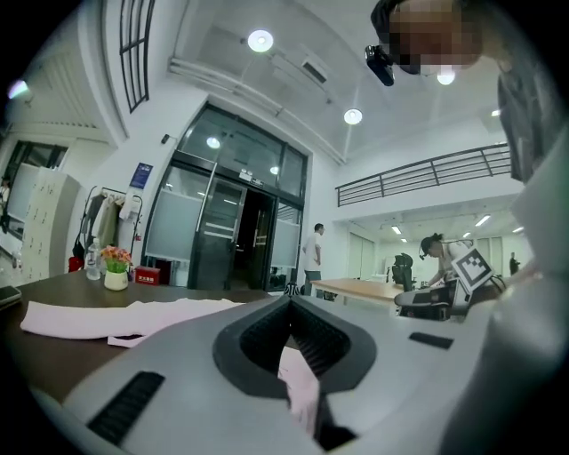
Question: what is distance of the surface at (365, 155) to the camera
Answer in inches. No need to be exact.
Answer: 157

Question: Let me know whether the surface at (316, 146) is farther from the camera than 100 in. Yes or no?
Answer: yes

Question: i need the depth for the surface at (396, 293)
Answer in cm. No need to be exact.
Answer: 102

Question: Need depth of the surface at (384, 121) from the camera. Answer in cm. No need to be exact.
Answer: 298

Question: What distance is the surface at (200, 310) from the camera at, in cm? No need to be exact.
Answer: 45

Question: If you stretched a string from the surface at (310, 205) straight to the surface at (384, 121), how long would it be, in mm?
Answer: 3709

